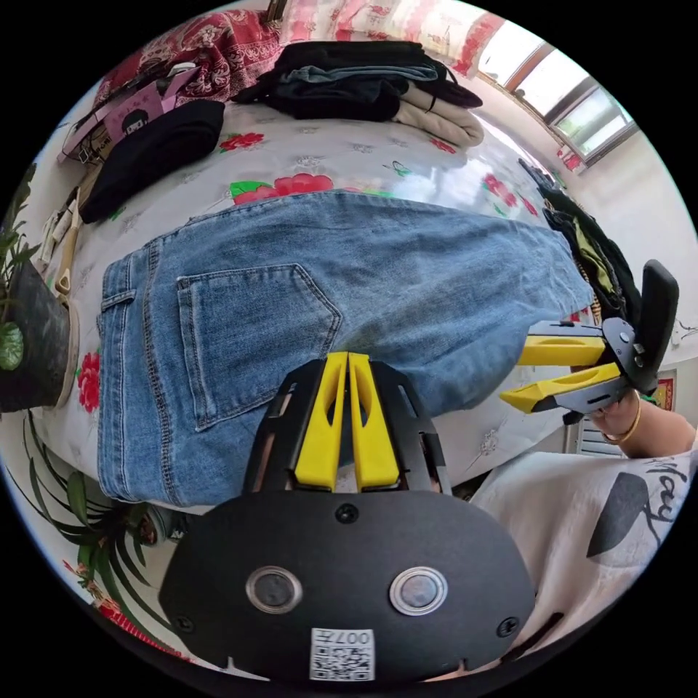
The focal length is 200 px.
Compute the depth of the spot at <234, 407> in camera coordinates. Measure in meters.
0.145 m.
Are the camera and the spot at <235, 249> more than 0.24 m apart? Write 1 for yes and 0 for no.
0
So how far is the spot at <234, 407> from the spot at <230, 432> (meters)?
0.021 m.
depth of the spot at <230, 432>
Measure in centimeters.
13.8 cm.
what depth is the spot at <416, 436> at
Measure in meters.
0.073 m.
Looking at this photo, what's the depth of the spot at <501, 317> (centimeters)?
21.7 cm.
